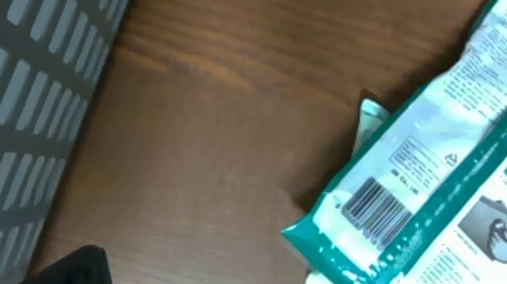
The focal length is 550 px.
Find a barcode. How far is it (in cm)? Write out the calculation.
Pixel: (373, 209)
Opposite edges: (355, 192), (395, 233)
Size in the image = √((395 − 355)² + (233 − 192)²) = 57 px
Physical size ≈ 3.5 cm
Depth = focal length × physical size / size in the image = 550 × 3.5 / 57 = 33.8 cm
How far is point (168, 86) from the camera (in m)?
0.384
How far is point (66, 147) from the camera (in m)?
0.315
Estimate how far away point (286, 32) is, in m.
0.401
